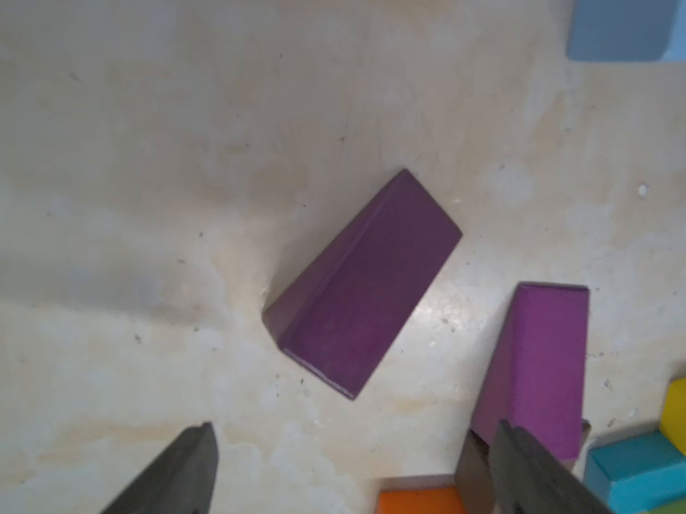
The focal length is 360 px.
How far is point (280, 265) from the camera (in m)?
0.110
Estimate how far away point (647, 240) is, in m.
0.125
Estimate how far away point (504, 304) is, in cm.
12.8
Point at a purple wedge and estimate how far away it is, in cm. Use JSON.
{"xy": [365, 286], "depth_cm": 10.1}
